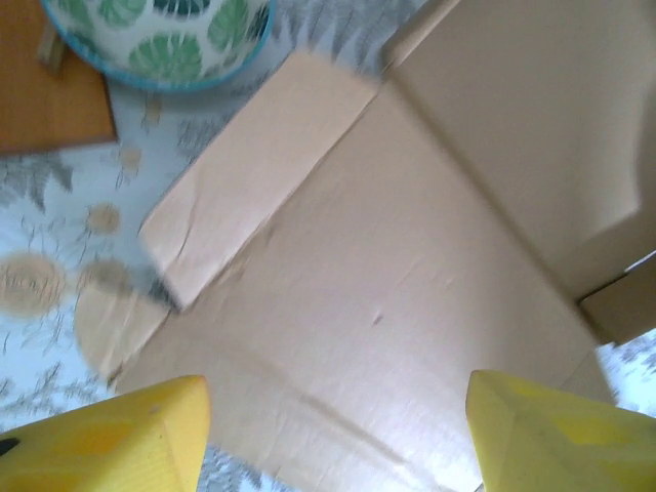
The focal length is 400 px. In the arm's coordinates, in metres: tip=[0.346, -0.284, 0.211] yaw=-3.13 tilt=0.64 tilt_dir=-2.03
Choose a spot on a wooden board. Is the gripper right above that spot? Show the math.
Wooden board: at (47, 97)
Spot straight below the gripper: (248, 325)
Gap right in the image ≈ -0.120 m
Gap up in the image ≈ 0.137 m
Image right, in the arm's axes = (cos(yaw), sin(yaw)) = (cos(-3.13), sin(-3.13)) = (-1.000, -0.012)
Image up, in the arm's axes = (-sin(yaw), cos(yaw)) = (0.012, -1.000)
Move = gap right × image right + gap up × image up = -0.120 × (-1.000, -0.012) + 0.137 × (0.012, -1.000) = (0.122, -0.136) m
New position = tip + move = (0.346, -0.284) + (0.122, -0.136) = (0.468, -0.420) m
Length of the move = √(0.122² + (-0.136)²) = 0.183 m
Lined up (within 0.02 m)? 0.183 ≥ 0.02, so no
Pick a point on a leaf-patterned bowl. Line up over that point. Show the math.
Leaf-patterned bowl: at (159, 36)
Spot straight below the gripper: (248, 325)
Gap right in the image ≈ -0.062 m
Gap up in the image ≈ 0.190 m
Image right, in the arm's axes = (cos(yaw), sin(yaw)) = (cos(-3.13), sin(-3.13)) = (-1.000, -0.012)
Image up, in the arm's axes = (-sin(yaw), cos(yaw)) = (0.012, -1.000)
Move = gap right × image right + gap up × image up = -0.062 × (-1.000, -0.012) + 0.190 × (0.012, -1.000) = (0.064, -0.189) m
New position = tip + move = (0.346, -0.284) + (0.064, -0.189) = (0.410, -0.473) m
Length of the move = √(0.064² + (-0.189)²) = 0.200 m
Lined up to begin with (within 0.02 m)? 0.200 ≥ 0.02, so no
